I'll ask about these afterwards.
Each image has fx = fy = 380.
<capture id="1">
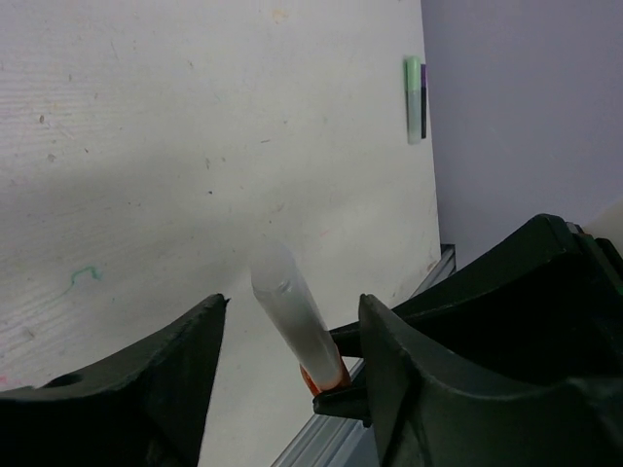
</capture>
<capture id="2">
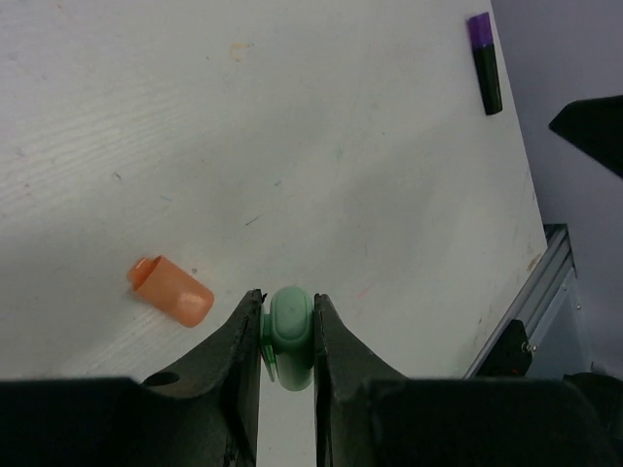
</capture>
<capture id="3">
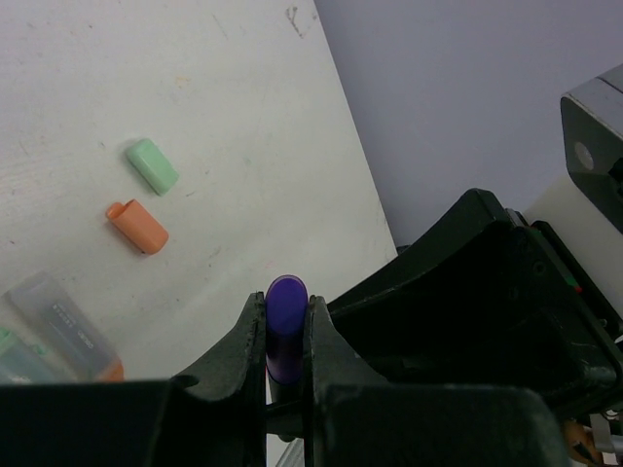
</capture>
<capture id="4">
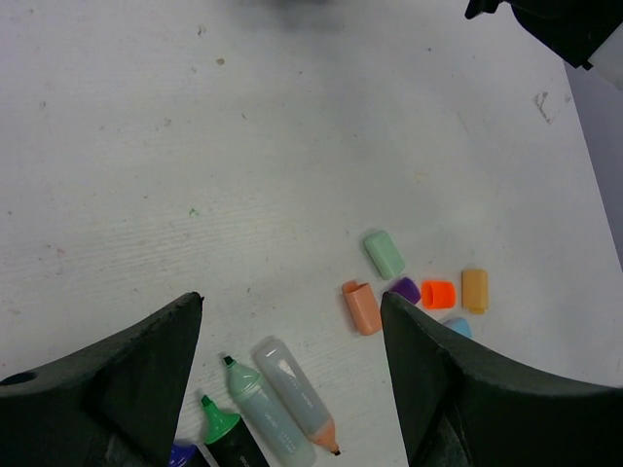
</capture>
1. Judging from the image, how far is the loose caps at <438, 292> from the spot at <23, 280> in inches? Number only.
12.5
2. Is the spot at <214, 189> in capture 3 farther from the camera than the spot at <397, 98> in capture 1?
No.
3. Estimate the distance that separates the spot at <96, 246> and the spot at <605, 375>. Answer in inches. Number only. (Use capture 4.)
23.7
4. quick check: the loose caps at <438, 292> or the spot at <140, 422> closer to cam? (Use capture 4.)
spot at <140, 422>
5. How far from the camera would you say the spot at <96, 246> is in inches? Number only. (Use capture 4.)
9.5
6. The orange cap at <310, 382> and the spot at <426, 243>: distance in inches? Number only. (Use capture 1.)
19.5
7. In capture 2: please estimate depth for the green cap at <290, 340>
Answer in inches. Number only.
4.6
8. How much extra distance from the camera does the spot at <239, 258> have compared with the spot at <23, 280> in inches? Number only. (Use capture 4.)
2.5
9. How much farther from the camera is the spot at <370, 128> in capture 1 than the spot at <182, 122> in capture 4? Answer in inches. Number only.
7.0
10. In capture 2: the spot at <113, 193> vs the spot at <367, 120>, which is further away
spot at <367, 120>
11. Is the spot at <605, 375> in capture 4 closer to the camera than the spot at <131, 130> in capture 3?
No.
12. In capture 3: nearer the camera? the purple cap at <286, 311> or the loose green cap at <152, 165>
purple cap
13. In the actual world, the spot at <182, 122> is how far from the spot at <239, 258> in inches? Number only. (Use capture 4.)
4.3
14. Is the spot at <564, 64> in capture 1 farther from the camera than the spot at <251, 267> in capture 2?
Yes.
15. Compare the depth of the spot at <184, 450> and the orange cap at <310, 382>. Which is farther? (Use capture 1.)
orange cap at <310, 382>
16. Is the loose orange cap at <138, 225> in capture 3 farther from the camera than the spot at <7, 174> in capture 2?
Yes.
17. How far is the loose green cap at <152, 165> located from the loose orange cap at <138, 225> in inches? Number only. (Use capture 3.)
2.0
